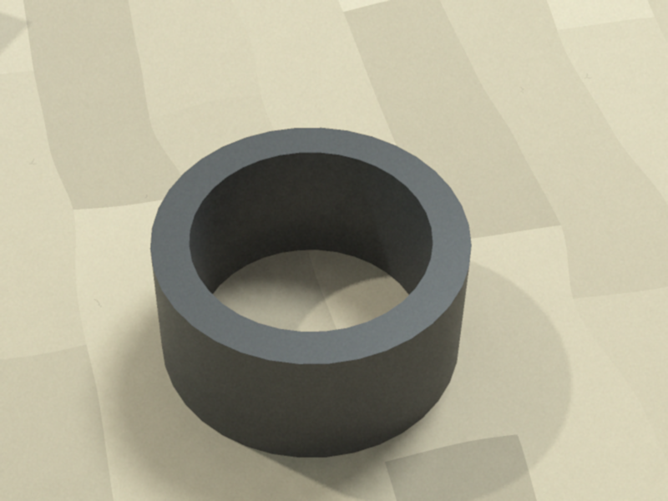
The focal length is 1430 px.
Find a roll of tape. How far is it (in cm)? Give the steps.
Location: (310, 212)
Endpoints: (311, 128), (311, 457)
Span in the image = 457 - 128 = 329 px
Actual span: about 11.0 cm
Depth = focal length * actual span / span in the image = 1430 * 11.0 / 329 = 47.8 cm
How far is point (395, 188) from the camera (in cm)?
46.6
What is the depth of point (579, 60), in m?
0.577
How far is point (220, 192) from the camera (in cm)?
46.3
